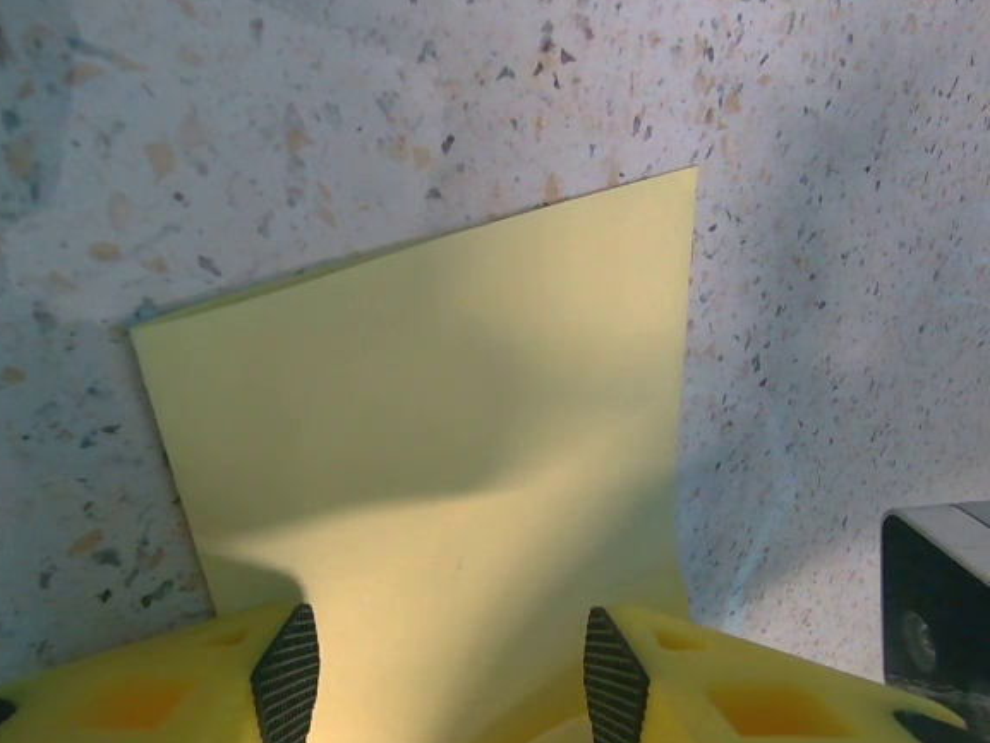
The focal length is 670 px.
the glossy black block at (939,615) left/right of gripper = right
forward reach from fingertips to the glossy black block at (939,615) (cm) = 1.2
